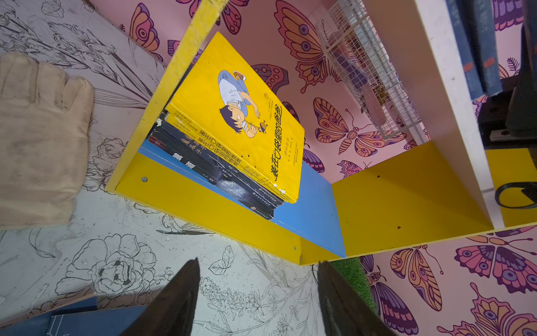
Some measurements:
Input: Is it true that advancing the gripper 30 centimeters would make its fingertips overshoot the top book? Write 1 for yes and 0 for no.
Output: 1
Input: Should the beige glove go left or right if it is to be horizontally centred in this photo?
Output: right
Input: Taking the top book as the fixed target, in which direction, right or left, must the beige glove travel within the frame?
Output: right
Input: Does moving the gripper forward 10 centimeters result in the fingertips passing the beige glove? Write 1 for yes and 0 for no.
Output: 0
